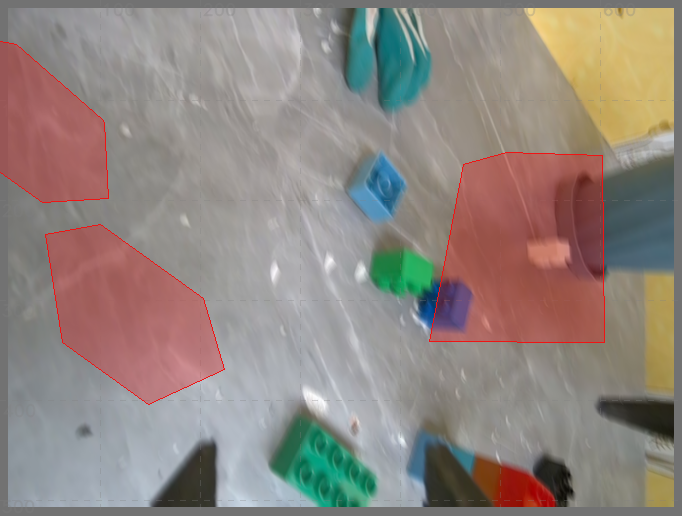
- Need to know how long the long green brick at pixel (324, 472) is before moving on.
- 0.066 m.
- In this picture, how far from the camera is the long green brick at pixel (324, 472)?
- 0.213 m.
